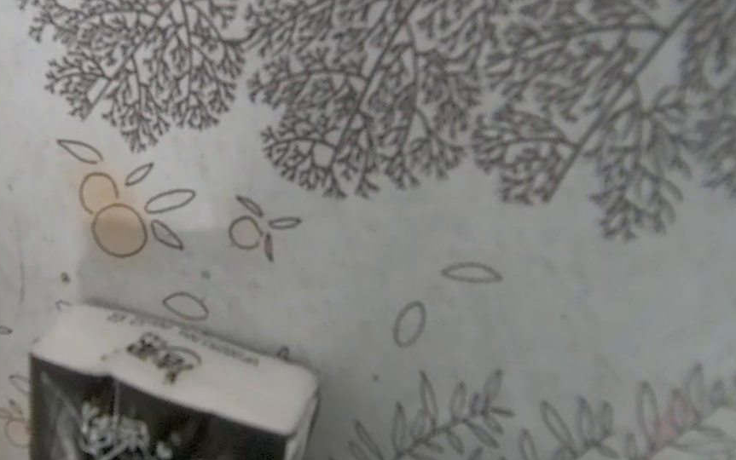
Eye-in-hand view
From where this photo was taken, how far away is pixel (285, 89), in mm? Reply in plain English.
The z-distance from the camera to pixel (285, 89) is 90 millimetres.
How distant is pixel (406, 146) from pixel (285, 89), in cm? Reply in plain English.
The distance separating pixel (285, 89) and pixel (406, 146) is roughly 2.0 centimetres.
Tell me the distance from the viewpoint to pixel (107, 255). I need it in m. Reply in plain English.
Along the camera's viewing axis, pixel (107, 255) is 0.100 metres out.
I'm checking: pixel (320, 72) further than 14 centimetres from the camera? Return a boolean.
False
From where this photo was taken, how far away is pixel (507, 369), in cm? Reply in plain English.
In this image, the depth of pixel (507, 369) is roughly 9.8 centimetres.
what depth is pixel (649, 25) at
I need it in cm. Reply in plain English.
The camera sees pixel (649, 25) at a depth of 8.4 centimetres.
